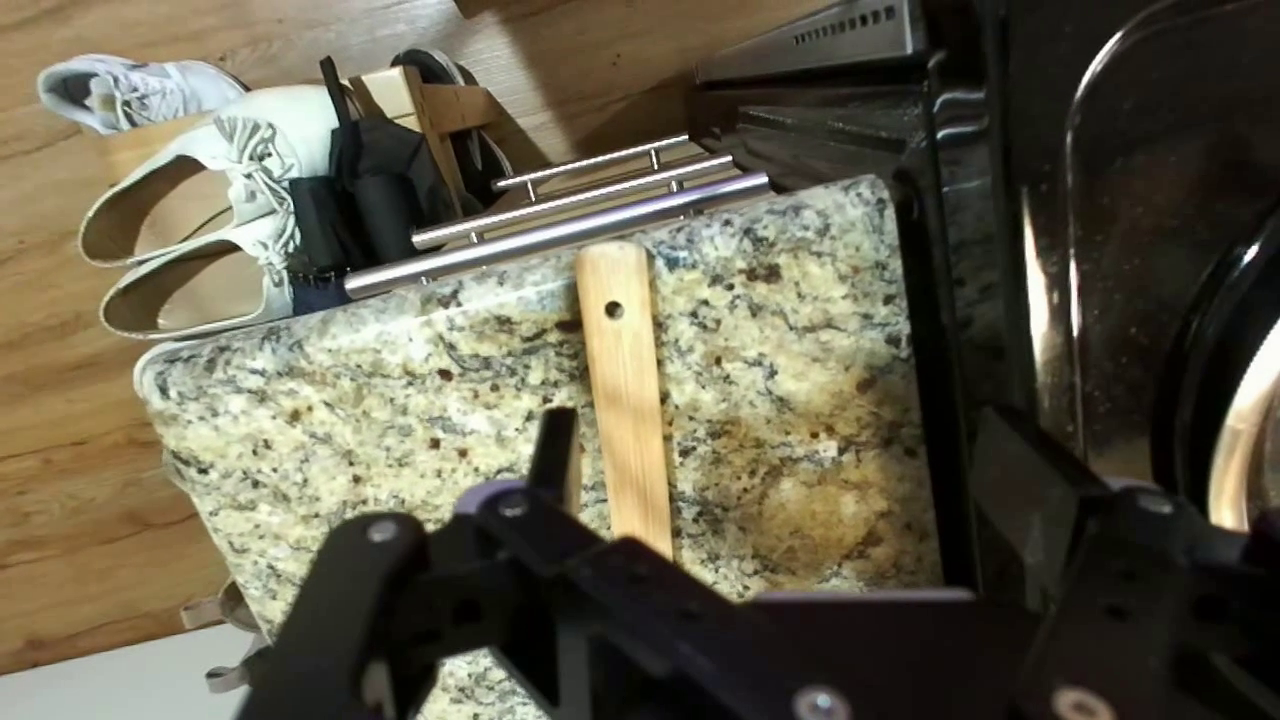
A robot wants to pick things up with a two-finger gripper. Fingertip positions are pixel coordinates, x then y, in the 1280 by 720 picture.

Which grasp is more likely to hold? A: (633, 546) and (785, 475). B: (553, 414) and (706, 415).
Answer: B

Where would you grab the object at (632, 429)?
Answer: [[565, 399], [688, 386]]

